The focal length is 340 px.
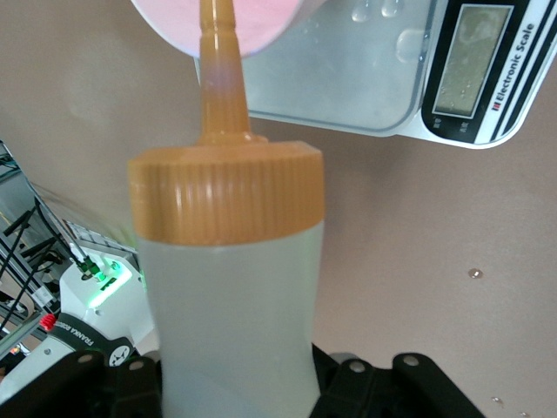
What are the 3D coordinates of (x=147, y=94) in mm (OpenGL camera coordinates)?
(-127, 111, -320)

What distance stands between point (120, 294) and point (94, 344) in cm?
7.9

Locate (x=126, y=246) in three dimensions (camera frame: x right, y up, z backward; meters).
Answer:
(-0.257, -0.060, -0.560)

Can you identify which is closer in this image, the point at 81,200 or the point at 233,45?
the point at 233,45

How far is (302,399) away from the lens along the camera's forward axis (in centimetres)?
9.0

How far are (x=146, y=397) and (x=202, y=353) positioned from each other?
2.6 centimetres

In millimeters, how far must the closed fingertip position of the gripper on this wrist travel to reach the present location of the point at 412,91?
148

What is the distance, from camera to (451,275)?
0.288m

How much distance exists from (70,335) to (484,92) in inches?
22.87

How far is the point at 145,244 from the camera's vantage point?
0.258 ft

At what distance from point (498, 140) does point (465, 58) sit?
50 millimetres

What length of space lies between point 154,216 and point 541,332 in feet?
1.112

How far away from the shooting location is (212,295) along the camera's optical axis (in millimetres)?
77

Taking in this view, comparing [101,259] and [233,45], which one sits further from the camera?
[101,259]

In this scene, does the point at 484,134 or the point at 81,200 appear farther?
the point at 81,200

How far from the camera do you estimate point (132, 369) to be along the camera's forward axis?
107 millimetres

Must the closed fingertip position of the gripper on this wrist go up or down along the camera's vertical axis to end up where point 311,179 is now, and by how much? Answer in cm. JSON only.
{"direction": "up", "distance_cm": 7.4}

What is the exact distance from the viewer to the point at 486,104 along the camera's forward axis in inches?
7.09

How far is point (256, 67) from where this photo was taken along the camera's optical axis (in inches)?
8.28

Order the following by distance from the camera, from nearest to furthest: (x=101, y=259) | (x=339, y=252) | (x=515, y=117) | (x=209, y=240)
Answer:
1. (x=209, y=240)
2. (x=515, y=117)
3. (x=339, y=252)
4. (x=101, y=259)

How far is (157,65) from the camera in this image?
11.53 inches

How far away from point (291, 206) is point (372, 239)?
24.1cm

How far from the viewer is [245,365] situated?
3.36 inches

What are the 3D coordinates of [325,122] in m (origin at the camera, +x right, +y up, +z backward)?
(0.029, 0.056, -0.212)

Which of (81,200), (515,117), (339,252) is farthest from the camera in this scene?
(81,200)

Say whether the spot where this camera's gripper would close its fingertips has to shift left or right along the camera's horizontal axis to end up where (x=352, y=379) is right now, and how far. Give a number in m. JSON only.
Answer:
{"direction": "right", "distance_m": 0.033}

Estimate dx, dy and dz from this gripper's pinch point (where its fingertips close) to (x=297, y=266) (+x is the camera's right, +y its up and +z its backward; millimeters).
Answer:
(20, 27, -30)
